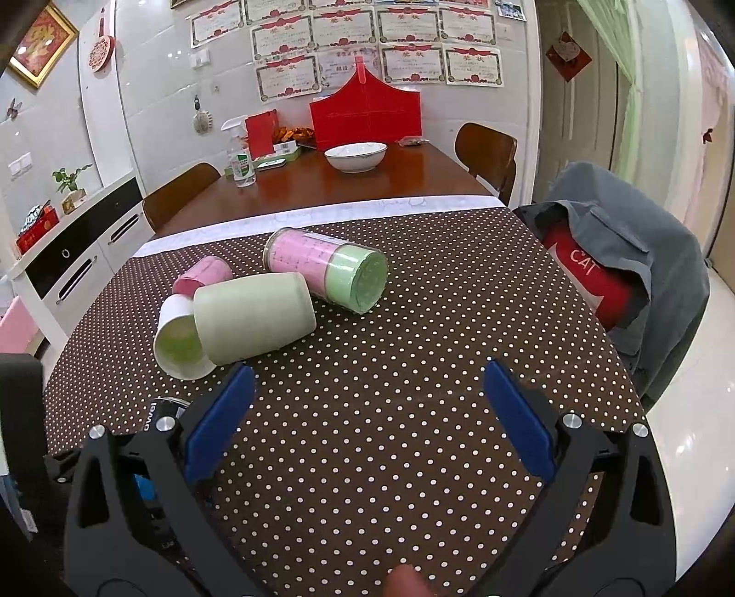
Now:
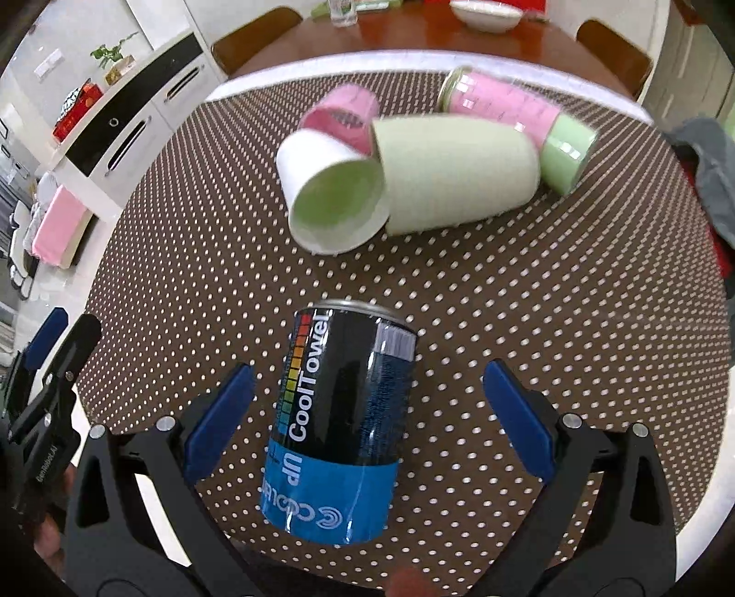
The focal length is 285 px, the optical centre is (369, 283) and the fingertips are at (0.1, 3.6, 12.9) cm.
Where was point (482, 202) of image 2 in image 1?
[269, 337]
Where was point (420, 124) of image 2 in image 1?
[221, 288]
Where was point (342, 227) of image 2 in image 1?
[198, 362]
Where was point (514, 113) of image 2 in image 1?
[304, 260]
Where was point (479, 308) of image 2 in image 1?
[278, 411]
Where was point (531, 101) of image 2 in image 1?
[318, 246]
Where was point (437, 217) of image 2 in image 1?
[238, 352]
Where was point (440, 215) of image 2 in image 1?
[240, 351]
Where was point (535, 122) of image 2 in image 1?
[319, 263]
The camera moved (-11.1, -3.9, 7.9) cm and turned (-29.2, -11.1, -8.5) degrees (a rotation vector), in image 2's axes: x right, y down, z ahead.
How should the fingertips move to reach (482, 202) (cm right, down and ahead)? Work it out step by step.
Same point in image 1: (269, 337)
Lens distortion: too large to triangulate
Depth: about 16.6 cm
Right of the camera: about 7.2 cm
Down from the camera: about -5.2 cm
Offset = (right, down, depth) - fingertips = (7.2, -5.2, 16.6) - (0.1, 3.6, 12.9) = (7.1, -8.8, 3.7) cm
Between the fingers? no
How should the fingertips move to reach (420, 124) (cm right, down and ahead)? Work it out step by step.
Same point in image 1: (221, 288)
Lens distortion: too large to triangulate
Depth: about 14.9 cm
Right of the camera: about 3.1 cm
Down from the camera: about -9.5 cm
Offset = (right, down, depth) - fingertips = (3.1, -9.5, 14.9) - (0.1, 3.6, 12.9) = (3.0, -13.1, 2.0) cm
Between the fingers? no
